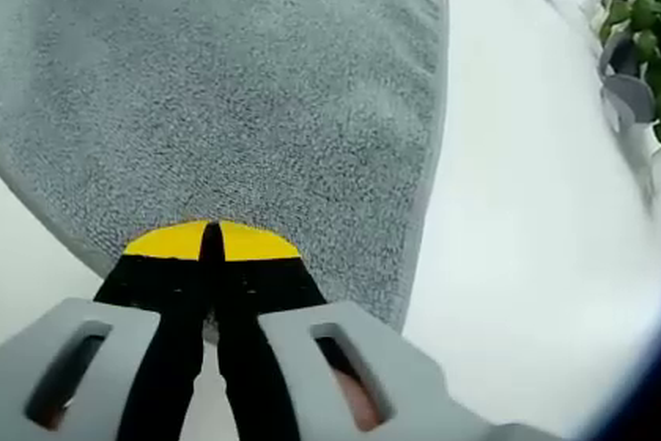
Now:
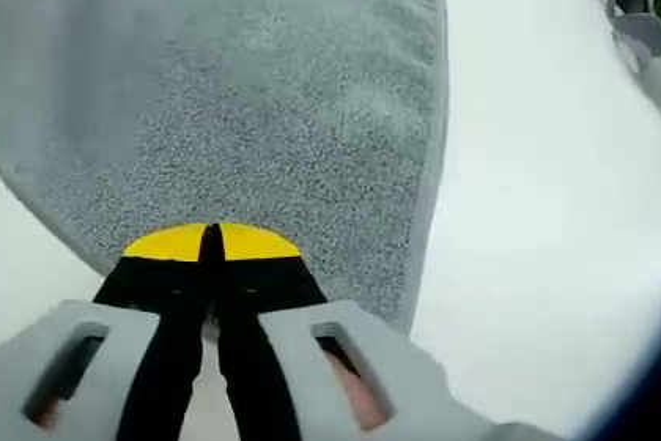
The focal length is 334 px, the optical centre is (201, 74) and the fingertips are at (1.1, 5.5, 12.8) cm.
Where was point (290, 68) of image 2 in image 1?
[298, 56]
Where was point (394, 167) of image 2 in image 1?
[393, 171]
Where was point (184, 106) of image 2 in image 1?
[187, 81]
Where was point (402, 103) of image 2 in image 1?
[404, 106]
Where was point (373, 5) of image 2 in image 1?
[382, 5]
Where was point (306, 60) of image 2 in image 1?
[314, 50]
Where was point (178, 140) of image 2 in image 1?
[177, 118]
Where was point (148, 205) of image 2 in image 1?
[142, 189]
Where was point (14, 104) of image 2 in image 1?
out of view
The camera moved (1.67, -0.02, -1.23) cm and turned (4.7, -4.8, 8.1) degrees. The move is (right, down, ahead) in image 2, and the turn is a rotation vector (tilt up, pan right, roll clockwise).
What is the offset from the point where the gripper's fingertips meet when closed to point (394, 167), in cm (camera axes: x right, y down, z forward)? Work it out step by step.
Same point in image 1: (393, 171)
Lens distortion: too large to triangulate
Depth ≈ 13.9 cm
Right of the camera ≈ 9.4 cm
Down from the camera ≈ 4.6 cm
From the fingertips = (right, down, depth) - fingertips = (9.4, 4.6, 13.9) - (1.1, 5.5, 12.8) = (8.3, -0.9, 1.1) cm
Between the fingers? no
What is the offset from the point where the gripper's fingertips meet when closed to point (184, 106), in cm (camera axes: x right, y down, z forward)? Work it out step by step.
Same point in image 1: (187, 81)
Lens distortion: small
With the camera's turn undone = (187, 81) rotated by (-4.7, 4.8, -8.1) degrees = (218, 108)
Parallax in x = 218 - 184 = 34 px
Pixels from centre = 218 - 201 = 17 px
Depth = (focal length * move right - pixels from centre * move ahead) / parallax = (334 * 1.67 - 17 * (-1.23)) / 34 = (557.78 - (-20.91)) / 34 = 578.69 / 34 = 17.0 cm
Right of the camera = (x - centre x) * depth / focal length = (184 - 201) * 17.0 / 334 = -0.9 cm
Down from the camera = (y - centre y) * depth / focal length = (106 - 74) * 17.0 / 334 = 1.6 cm
From the fingertips = (right, down, depth) - fingertips = (-0.9, 1.6, 17.0) - (1.1, 5.5, 12.8) = (-2.0, -3.9, 4.2) cm
Between the fingers? no
